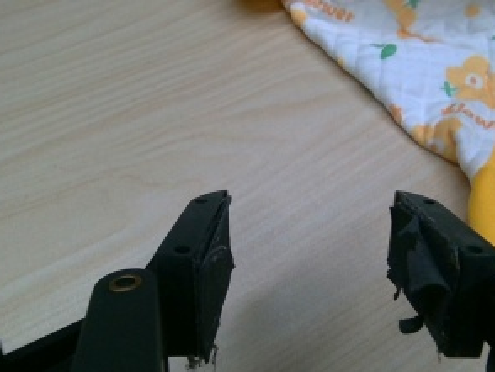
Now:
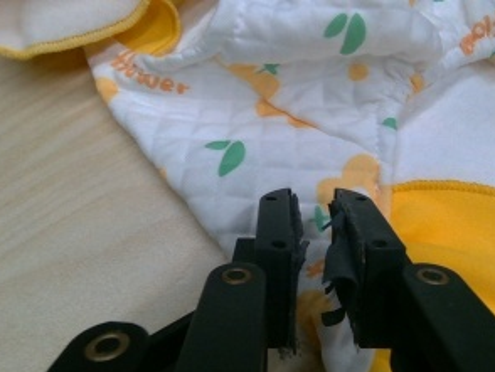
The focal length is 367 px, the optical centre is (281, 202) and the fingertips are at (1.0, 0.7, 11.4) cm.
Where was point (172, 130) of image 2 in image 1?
[345, 37]
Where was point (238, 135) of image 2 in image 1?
[389, 42]
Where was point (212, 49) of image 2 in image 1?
out of view
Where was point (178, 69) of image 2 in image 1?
[350, 2]
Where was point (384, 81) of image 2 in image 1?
[491, 16]
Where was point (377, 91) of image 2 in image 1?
[486, 23]
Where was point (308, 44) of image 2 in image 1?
out of view
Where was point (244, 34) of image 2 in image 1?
out of view
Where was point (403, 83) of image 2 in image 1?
out of view
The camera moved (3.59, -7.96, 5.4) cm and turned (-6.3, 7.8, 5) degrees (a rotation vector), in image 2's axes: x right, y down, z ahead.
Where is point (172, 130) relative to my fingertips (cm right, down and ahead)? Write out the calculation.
Same point in image 1: (345, 37)
Lens distortion: small
With the camera's turn undone = (345, 37) rotated by (6.3, -7.8, -5) degrees = (280, -15)
Disparity in y = -15 - 130 = -145 px
Pixels from centre = -15 - 202 = -217 px
Depth = (focal length * move down - pixels from centre * move ahead) / disparity = (367 * (-7.96) - (-217) * 5.4) / (-145) = (-2921.32 - (-1171.8)) / (-145) = -1749.52 / (-145) = 12.1 cm
Right of the camera = (x - centre x) * depth / focal length = (172 - 281) * 12.1 / 367 = -3.6 cm
Down from the camera = (y - centre y) * depth / focal length = (130 - 202) * 12.1 / 367 = -2.4 cm
From the fingertips = (right, down, depth) - fingertips = (-3.6, -2.4, 12.1) - (1.0, 0.7, 11.4) = (-4.6, -3.1, 0.7) cm
If I closed now, would that point be between the fingertips? no
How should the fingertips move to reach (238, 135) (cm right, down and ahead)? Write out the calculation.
Same point in image 1: (389, 42)
Lens distortion: small
With the camera's turn undone = (389, 42) rotated by (6.3, -7.8, -5) degrees = (325, -10)
Disparity in y = -10 - 135 = -145 px
Pixels from centre = -10 - 202 = -212 px
Depth = (focal length * move down - pixels from centre * move ahead) / disparity = (367 * (-7.96) - (-212) * 5.4) / (-145) = (-2921.32 - (-1144.8)) / (-145) = -1776.52 / (-145) = 12.3 cm
Right of the camera = (x - centre x) * depth / focal length = (238 - 281) * 12.3 / 367 = -1.4 cm
Down from the camera = (y - centre y) * depth / focal length = (135 - 202) * 12.3 / 367 = -2.2 cm
From the fingertips = (right, down, depth) - fingertips = (-1.4, -2.2, 12.3) - (1.0, 0.7, 11.4) = (-2.4, -2.9, 0.9) cm
If I closed now, would that point be between the fingertips? no
